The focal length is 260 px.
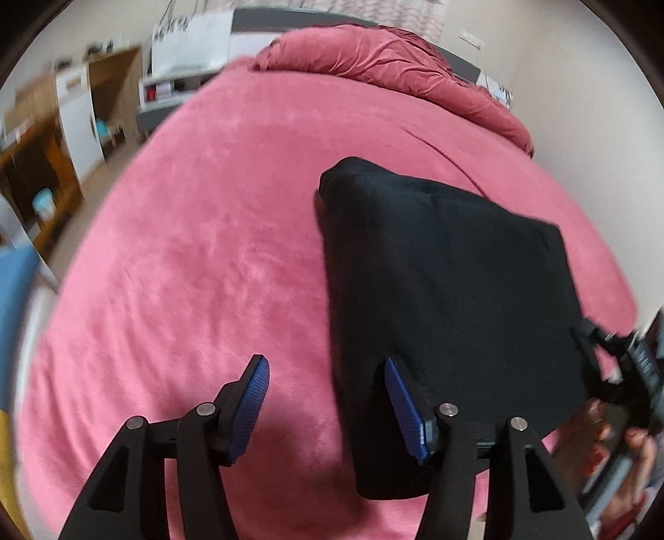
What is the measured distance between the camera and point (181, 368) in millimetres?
133

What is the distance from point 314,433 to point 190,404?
0.073m

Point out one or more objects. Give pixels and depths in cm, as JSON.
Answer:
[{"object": "pants", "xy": [448, 299], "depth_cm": 13.2}, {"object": "bed", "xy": [199, 258], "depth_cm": 18.3}]

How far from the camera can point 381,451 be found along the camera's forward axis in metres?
0.100

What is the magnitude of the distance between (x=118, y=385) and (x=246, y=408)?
11.2cm

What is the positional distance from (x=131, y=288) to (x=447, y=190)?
275mm

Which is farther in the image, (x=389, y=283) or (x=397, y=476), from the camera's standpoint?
(x=389, y=283)

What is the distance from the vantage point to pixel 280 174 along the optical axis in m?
0.256

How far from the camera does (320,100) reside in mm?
462

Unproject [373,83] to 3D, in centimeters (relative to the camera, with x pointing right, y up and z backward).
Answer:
(19.0, 83.3, -77.7)

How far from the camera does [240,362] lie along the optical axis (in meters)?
0.144

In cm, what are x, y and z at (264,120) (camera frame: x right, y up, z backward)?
(-10.3, 27.7, -34.6)

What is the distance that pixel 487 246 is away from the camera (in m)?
0.161

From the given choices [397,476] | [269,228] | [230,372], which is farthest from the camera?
[269,228]

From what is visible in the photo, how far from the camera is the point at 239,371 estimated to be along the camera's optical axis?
140mm

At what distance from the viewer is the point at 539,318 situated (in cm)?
13.5

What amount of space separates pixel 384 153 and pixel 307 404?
34.4cm

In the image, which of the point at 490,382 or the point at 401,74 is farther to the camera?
the point at 401,74
